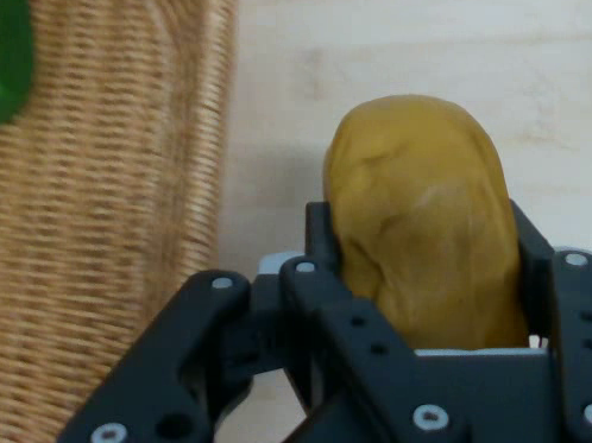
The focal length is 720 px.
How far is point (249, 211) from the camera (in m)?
0.302
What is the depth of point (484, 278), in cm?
16.2
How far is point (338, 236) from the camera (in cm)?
17.1
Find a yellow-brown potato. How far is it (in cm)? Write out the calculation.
Pixel: (424, 217)
Opposite edges: (336, 234), (513, 215)
Span in pixels = √((513 - 336)² + (234 - 215)²) = 178 px
Actual span ≈ 4.2 cm
Distance = focal length × actual span / span in pixels = 720 × 4.2 / 178 = 17.0 cm
